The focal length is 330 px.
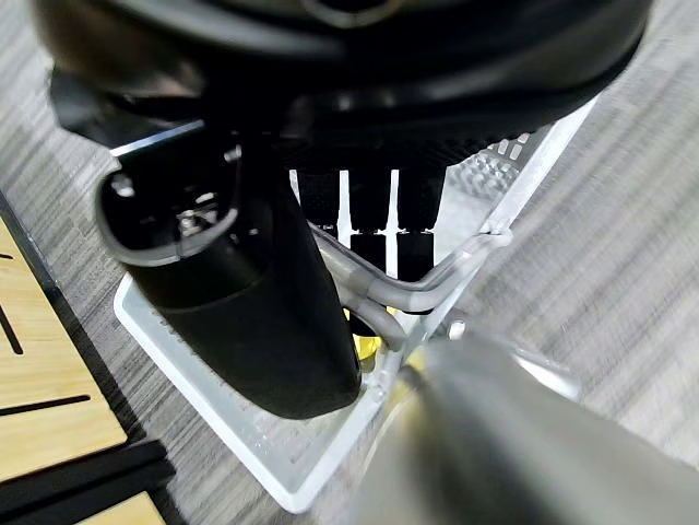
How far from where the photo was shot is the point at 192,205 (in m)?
0.055

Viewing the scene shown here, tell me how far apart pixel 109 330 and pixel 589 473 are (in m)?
0.948

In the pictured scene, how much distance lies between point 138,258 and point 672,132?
31.95 inches

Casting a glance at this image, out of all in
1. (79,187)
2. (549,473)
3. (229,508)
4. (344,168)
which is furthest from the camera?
(79,187)

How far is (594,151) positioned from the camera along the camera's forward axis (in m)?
0.585

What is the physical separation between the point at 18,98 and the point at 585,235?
5.643 feet

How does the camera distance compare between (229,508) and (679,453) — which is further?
(229,508)

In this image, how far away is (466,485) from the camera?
0.424 ft

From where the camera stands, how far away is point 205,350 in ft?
0.220

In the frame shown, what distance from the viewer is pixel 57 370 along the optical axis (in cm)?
69.6

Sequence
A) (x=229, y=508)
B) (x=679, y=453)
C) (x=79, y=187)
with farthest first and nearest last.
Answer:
(x=79, y=187), (x=229, y=508), (x=679, y=453)

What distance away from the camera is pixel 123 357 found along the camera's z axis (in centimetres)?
77.1

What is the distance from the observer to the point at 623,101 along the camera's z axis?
0.588m

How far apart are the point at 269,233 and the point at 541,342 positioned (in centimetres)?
60.8

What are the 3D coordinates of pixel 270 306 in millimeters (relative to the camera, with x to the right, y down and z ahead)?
(-15, 6, 61)

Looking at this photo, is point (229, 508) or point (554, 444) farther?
point (229, 508)

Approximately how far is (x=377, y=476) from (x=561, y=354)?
565mm

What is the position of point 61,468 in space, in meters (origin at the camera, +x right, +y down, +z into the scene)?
(-0.489, 0.333, 0.554)

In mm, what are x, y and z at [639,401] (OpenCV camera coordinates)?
(445, 197, 501)

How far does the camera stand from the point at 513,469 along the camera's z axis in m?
0.131

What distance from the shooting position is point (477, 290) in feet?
1.940

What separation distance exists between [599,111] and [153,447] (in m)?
1.093

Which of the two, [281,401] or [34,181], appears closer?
[281,401]
